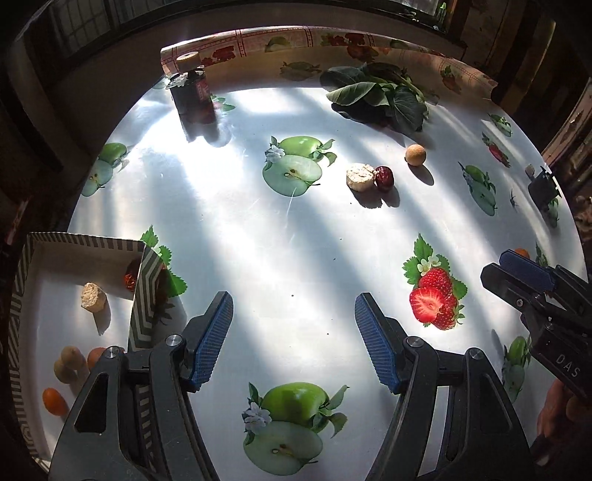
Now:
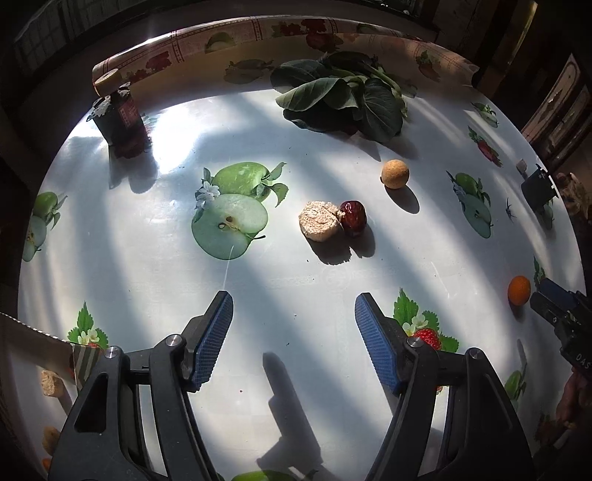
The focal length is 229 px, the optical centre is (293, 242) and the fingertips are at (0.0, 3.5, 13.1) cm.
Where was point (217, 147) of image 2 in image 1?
[280, 124]
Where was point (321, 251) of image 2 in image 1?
[360, 198]
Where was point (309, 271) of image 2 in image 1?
[351, 210]
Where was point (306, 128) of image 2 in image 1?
[349, 118]
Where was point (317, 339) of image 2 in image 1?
[357, 258]
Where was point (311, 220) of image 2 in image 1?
[355, 174]
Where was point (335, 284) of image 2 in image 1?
[370, 221]
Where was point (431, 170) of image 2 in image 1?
[446, 159]
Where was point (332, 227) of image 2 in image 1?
[369, 180]
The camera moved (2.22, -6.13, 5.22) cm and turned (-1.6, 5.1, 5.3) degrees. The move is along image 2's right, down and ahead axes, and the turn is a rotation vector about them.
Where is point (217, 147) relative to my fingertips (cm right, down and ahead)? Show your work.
In image 1: (280, 124)
Lens distortion: too large to triangulate
Estimated depth ~ 20.4 cm
Right of the camera ~ -7.6 cm
Down from the camera ~ -9.4 cm
Offset = (right, down, depth) - fingertips = (-7.6, -9.4, 20.4) - (0.0, 3.5, 13.1) = (-7.6, -12.9, 7.3) cm
Is that point where the fingertips would close? no
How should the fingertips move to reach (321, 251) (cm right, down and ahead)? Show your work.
In image 1: (360, 198)
Lens distortion: small
With the camera's turn undone = (360, 198) rotated by (1.6, -5.1, -5.3) degrees = (334, 187)
Disparity in y = 187 - 251 = -64 px
Pixels from centre = 187 - 242 = -55 px
Depth = (focal length * move down - pixels from centre * move ahead) / disparity = (229 * (-6.13) - (-55) * 5.22) / (-64) = (-1403.77 - (-287.1)) / (-64) = -1116.67 / (-64) = 17.4 cm
Right of the camera = (x - centre x) * depth / focal length = (321 - 293) * 17.4 / 229 = 2.1 cm
Down from the camera = (y - centre y) * depth / focal length = (251 - 242) * 17.4 / 229 = 0.7 cm
Offset = (right, down, depth) - fingertips = (2.1, 0.7, 17.4) - (0.0, 3.5, 13.1) = (2.1, -2.8, 4.3) cm
Is that point where the fingertips would close? no
